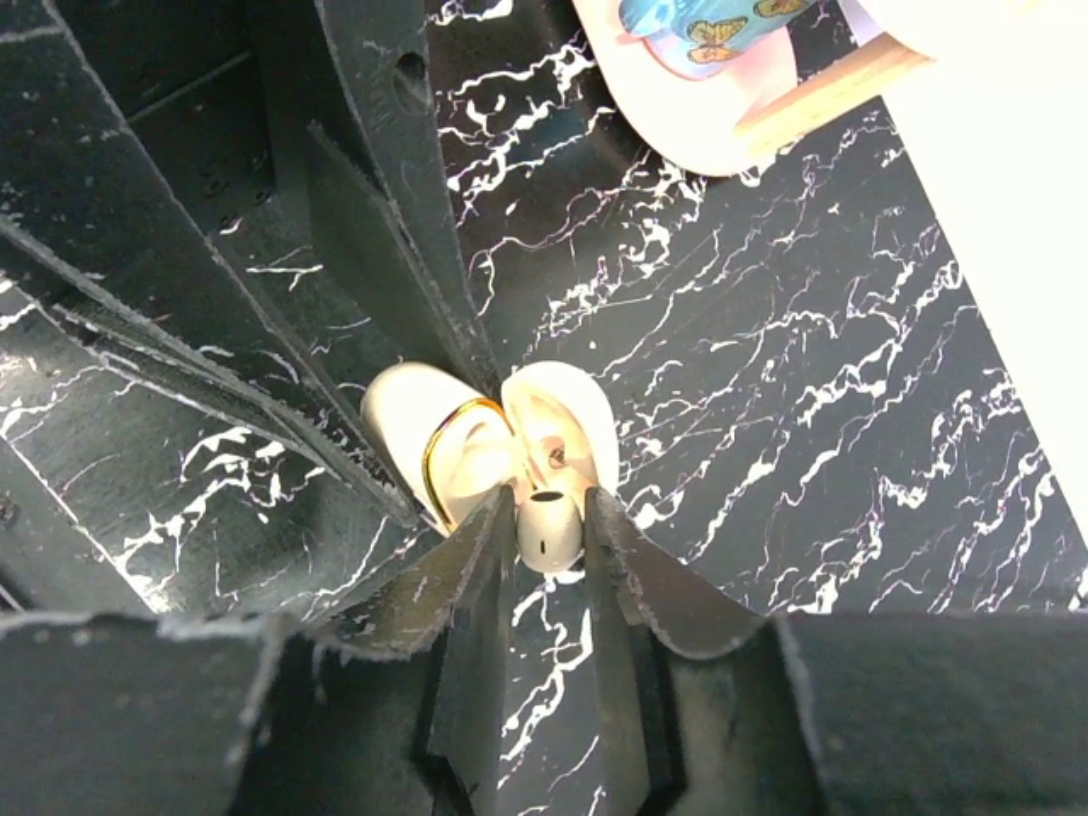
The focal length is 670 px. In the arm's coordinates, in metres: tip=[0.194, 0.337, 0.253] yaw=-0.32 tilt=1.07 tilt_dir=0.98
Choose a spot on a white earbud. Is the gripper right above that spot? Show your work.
White earbud: at (549, 522)
Where the gripper would land: (542, 501)
Error right in the image ≈ -0.002 m
Error up in the image ≈ -0.005 m
Image right, in the arm's axes = (cos(yaw), sin(yaw)) = (cos(-0.32), sin(-0.32)) = (0.949, -0.315)
Image up, in the arm's axes = (-sin(yaw), cos(yaw)) = (0.315, 0.949)
Move = error right * image right + error up * image up = -0.002 * (0.949, -0.315) + (-0.005) * (0.315, 0.949) = (-0.003, -0.004) m
Target = tip + move = (0.194, 0.337) + (-0.003, -0.004) = (0.191, 0.333) m
Distance to move = sqrt((-0.003)^2 + (-0.004)^2) = 0.005 m
Lined up (within 0.02 m)? 0.005 < 0.02, so yes
